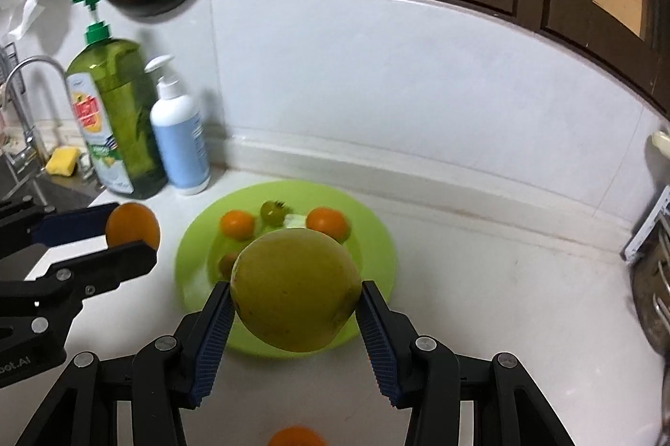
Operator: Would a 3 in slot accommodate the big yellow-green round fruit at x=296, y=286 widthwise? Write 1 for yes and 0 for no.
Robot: 1
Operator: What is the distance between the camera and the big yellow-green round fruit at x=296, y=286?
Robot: Depth: 0.094 m.
